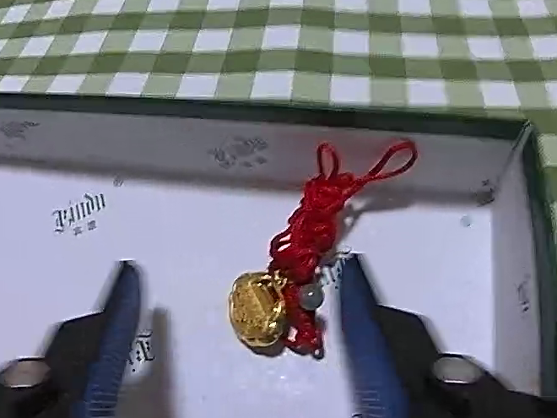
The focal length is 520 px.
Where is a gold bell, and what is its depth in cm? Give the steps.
Location: (260, 310)
Opposite edges: (251, 272), (262, 352)
Apparent size = √((262 − 251)² + (352 − 272)²) = 81 px
Actual size ≈ 2.1 cm
Depth = focal length × actual size ÷ apparent size = 520 × 2.1 ÷ 81 = 13.5 cm
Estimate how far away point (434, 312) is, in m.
0.127
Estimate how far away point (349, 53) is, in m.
0.204
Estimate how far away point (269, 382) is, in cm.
12.4
